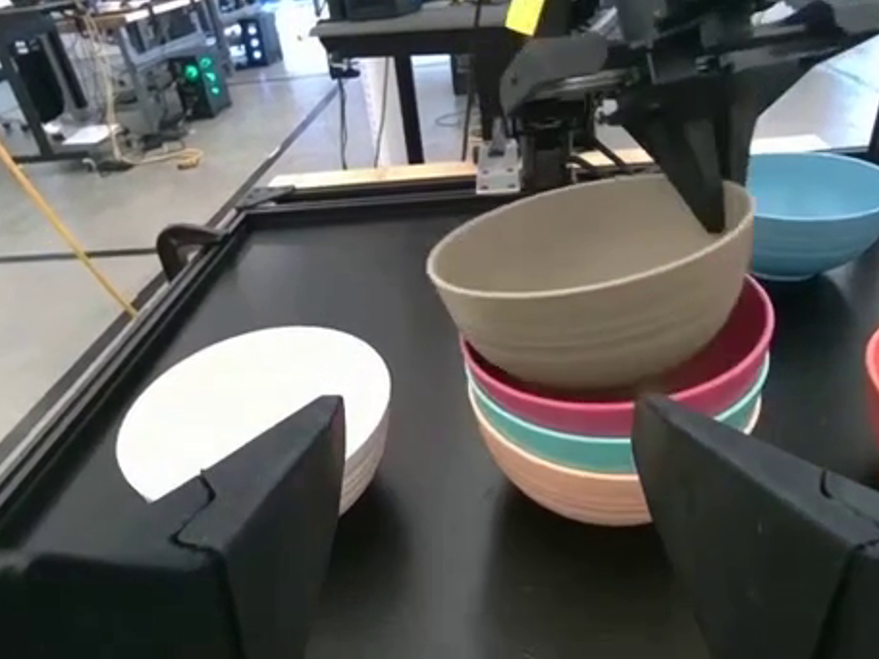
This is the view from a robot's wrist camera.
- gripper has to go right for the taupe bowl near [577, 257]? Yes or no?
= yes
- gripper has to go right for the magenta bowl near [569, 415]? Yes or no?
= yes
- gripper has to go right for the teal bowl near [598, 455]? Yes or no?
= yes
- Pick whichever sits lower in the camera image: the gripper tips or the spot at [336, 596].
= the spot at [336, 596]
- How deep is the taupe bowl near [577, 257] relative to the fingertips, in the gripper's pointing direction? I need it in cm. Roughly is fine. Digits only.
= 26
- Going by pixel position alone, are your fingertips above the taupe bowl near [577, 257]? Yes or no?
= no
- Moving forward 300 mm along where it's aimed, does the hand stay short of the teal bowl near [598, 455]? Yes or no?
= no
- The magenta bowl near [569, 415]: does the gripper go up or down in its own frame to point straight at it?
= down
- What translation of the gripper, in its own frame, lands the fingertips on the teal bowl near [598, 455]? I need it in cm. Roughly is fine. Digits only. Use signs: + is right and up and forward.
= [6, -9, 13]
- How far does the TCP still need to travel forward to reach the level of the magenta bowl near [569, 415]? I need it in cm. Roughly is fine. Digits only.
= 14
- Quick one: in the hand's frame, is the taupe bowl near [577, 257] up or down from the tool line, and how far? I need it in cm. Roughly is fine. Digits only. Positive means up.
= -4
